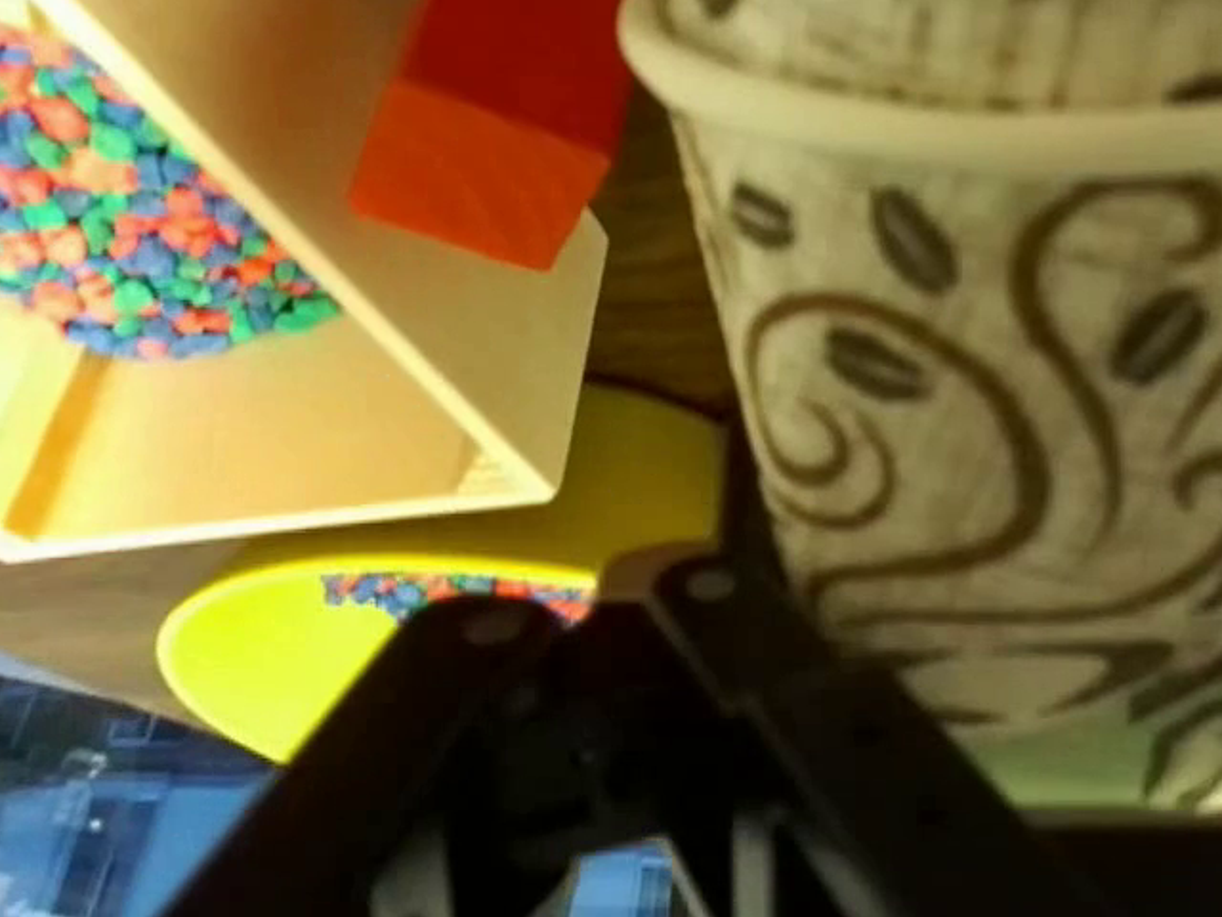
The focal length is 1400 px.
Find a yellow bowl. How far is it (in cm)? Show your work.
Position in the image: (275, 633)
Endpoints: (179, 697), (713, 423)
Size in the image = √((713 − 179)² + (697 − 423)²) = 600 px
Actual size ≈ 14.1 cm
Distance = focal length × actual size / size in the image = 1400 × 14.1 / 600 = 32.9 cm
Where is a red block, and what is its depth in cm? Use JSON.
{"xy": [487, 155], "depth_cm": 17.8}
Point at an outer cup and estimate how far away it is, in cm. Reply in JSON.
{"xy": [1074, 308], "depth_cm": 10.0}
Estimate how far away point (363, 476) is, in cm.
25.6
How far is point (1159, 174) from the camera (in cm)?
9.3
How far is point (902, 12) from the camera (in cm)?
9.0
